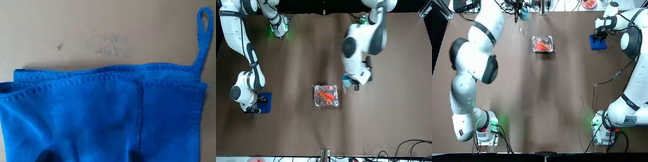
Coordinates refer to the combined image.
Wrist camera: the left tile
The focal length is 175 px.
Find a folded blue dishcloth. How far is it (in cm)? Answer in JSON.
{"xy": [100, 112], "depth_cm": 13.6}
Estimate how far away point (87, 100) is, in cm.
13.2
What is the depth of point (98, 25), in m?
0.137
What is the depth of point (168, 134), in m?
0.150
